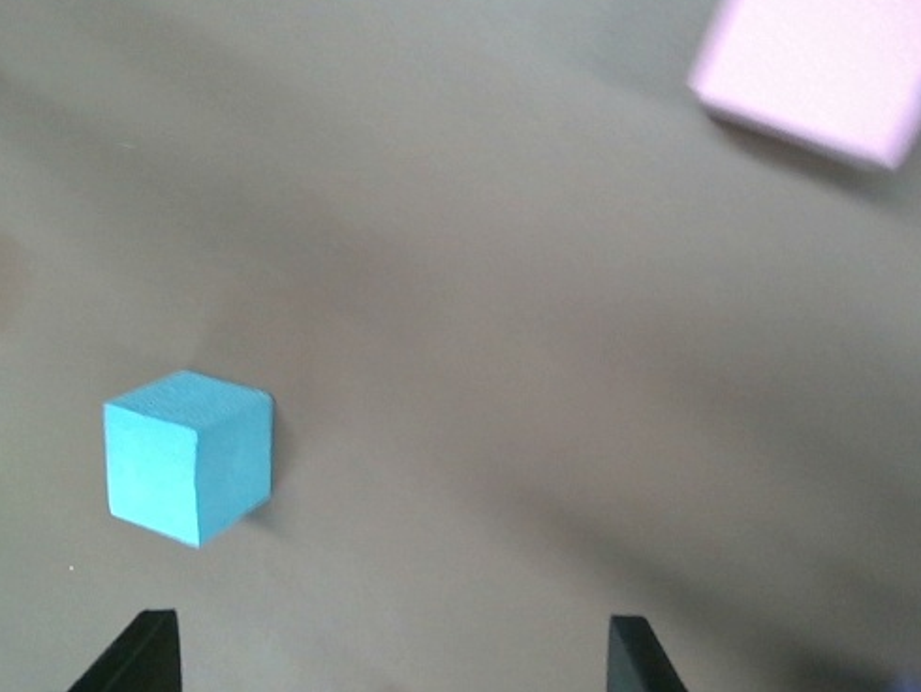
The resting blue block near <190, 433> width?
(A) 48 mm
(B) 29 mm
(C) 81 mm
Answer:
(C)
